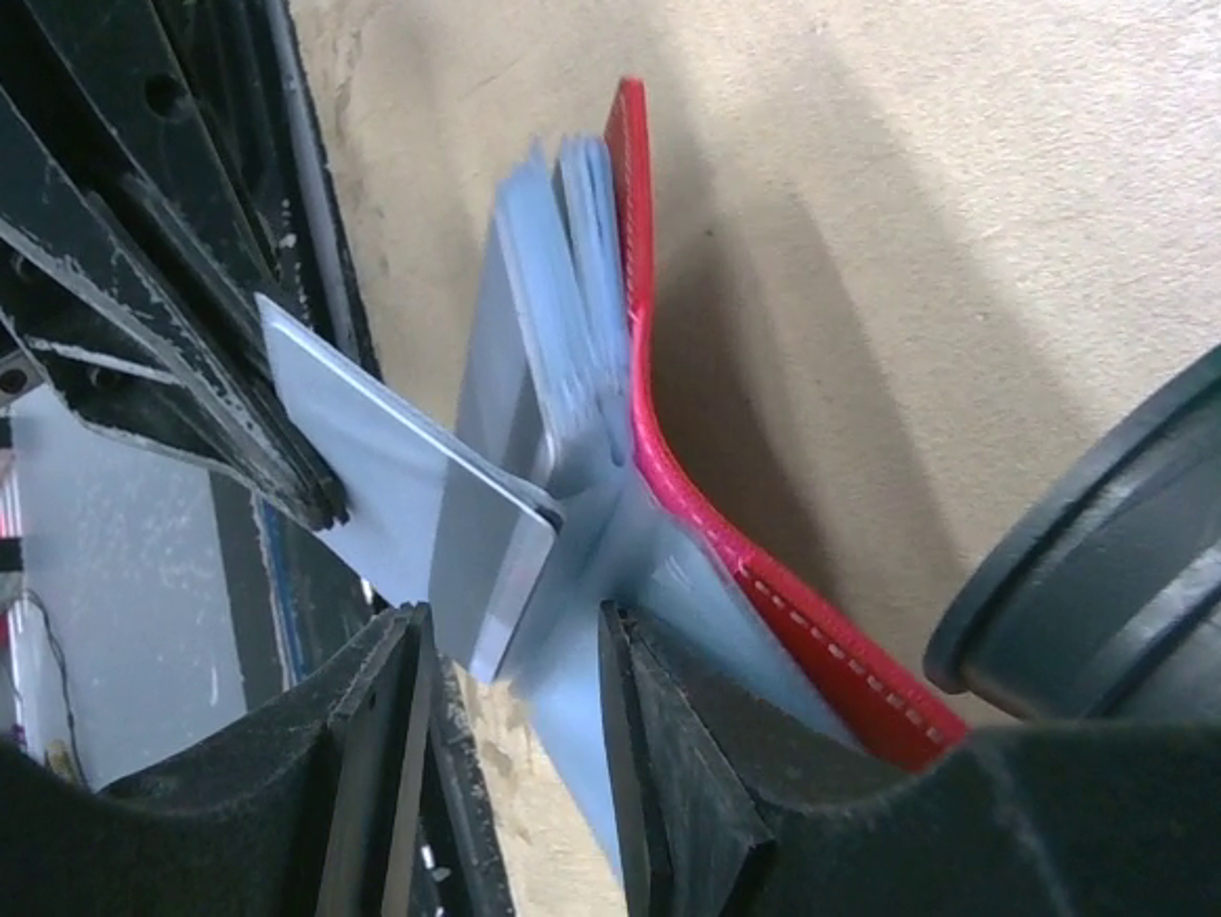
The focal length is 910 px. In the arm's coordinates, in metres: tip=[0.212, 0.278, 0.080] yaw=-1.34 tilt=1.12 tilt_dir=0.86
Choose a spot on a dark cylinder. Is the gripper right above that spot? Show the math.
Dark cylinder: pixel (1188, 590)
Spot straight below the gripper: (525, 646)
Offset right in the picture: about 0.091 m
Offset up in the picture: about 0.015 m
Picture right, in the arm's axes = (cos(yaw), sin(yaw)) = (cos(-1.34), sin(-1.34)) = (0.229, -0.973)
Picture up, in the arm's axes = (-sin(yaw), cos(yaw)) = (0.973, 0.229)
Move = offset right * picture right + offset up * picture up = 0.091 * (0.229, -0.973) + 0.015 * (0.973, 0.229) = (0.035, -0.085) m
Target = tip + move = (0.212, 0.278) + (0.035, -0.085) = (0.247, 0.193) m
Distance to move = sqrt(0.035^2 + (-0.085)^2) = 0.092 m
Lined up (within 0.02 m)? 0.092 >= 0.02, so no
